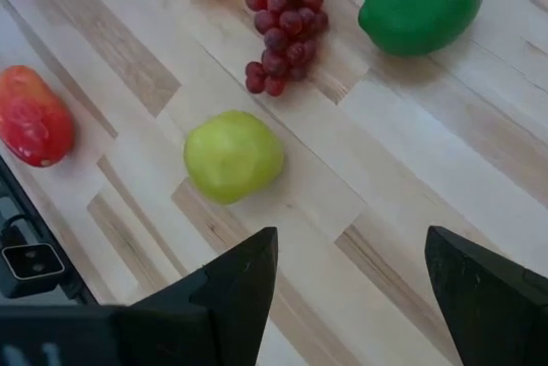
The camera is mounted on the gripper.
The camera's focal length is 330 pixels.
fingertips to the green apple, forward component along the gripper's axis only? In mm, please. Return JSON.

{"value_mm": 143}

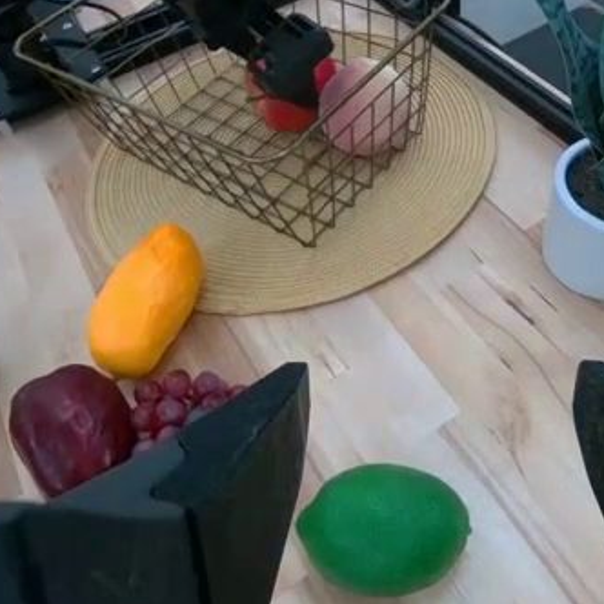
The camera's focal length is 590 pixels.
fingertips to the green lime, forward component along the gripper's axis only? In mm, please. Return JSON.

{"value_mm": 134}

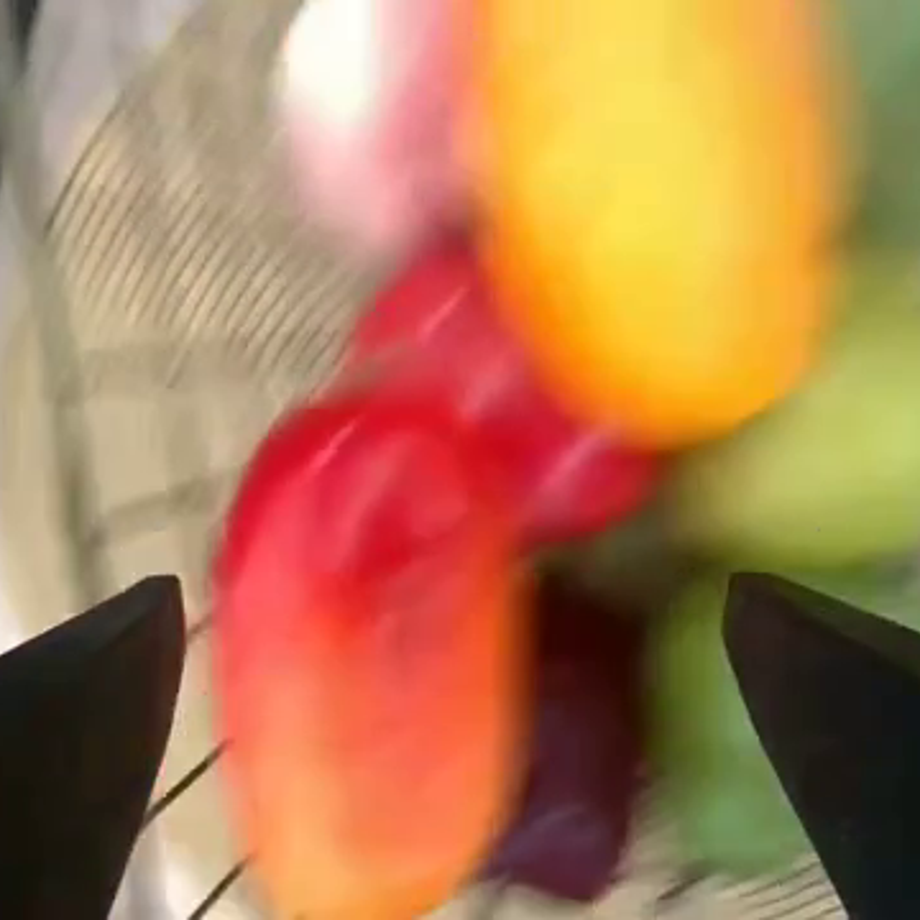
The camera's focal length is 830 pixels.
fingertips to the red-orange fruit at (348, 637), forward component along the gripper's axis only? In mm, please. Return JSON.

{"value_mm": 26}

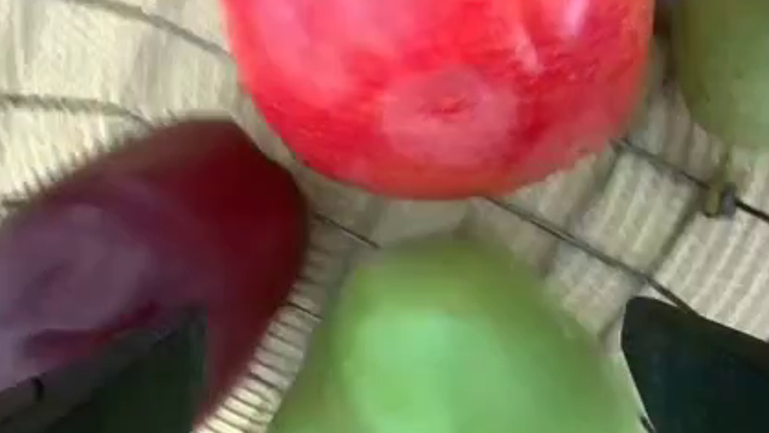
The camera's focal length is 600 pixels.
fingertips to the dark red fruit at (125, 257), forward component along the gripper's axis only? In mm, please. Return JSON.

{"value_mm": 12}

